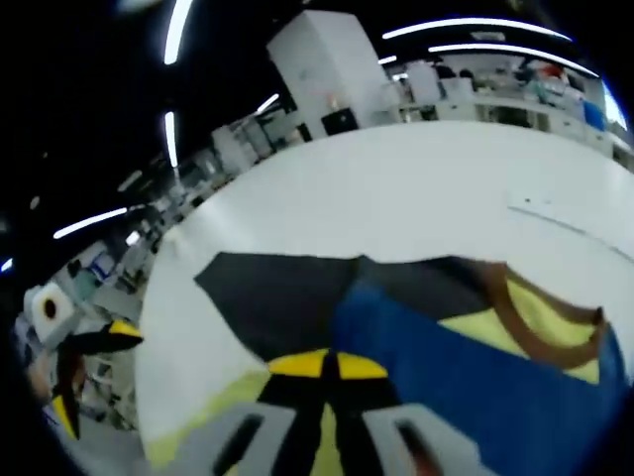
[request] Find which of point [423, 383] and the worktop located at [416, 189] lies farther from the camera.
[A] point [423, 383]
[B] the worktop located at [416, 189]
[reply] B
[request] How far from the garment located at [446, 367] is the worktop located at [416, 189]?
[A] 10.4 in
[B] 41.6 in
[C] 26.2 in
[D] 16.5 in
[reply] A
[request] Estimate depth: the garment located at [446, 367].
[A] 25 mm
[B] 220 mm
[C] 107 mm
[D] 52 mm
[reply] C
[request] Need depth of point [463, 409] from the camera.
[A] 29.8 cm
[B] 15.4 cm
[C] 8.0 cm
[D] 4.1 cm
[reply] C
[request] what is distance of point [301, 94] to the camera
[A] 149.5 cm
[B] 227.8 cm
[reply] B
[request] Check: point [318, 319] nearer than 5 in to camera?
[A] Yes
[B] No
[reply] B
